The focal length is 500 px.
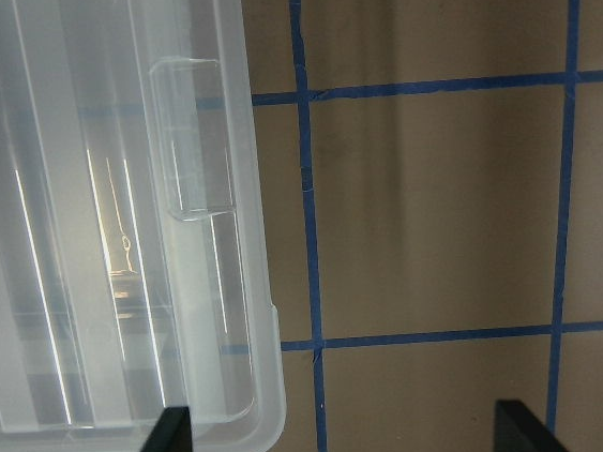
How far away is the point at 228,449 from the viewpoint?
30.7 cm

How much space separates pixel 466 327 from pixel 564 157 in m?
0.184

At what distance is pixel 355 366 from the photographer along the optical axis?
50.1cm

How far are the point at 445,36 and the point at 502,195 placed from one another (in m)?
0.152

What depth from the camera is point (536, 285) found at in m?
0.483

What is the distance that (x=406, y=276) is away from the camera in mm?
481

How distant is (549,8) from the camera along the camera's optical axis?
0.429m

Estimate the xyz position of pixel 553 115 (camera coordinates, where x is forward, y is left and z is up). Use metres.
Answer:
(0.448, -0.226, 0.100)

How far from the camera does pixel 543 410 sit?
513 mm

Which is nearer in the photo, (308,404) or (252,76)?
(252,76)

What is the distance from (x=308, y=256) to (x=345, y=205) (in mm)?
60

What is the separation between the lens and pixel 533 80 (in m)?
0.442

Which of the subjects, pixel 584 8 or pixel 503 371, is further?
pixel 503 371

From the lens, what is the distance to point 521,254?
476 mm

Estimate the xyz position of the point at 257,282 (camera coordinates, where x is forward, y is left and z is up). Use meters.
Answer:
(0.286, 0.025, -0.032)

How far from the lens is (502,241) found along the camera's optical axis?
473 mm

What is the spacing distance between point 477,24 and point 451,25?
2.2 centimetres

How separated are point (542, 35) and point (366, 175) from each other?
192mm

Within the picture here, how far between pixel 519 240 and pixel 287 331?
24.0 centimetres

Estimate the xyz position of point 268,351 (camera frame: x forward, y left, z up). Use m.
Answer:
(0.298, 0.020, -0.076)

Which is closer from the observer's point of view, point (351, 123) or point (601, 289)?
point (351, 123)
